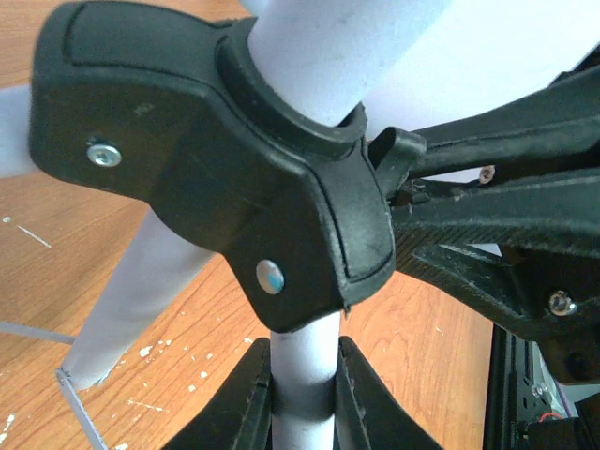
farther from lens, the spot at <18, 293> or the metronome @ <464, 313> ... Can't see any metronome.
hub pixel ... <234, 159>
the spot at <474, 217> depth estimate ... 7.6 cm.
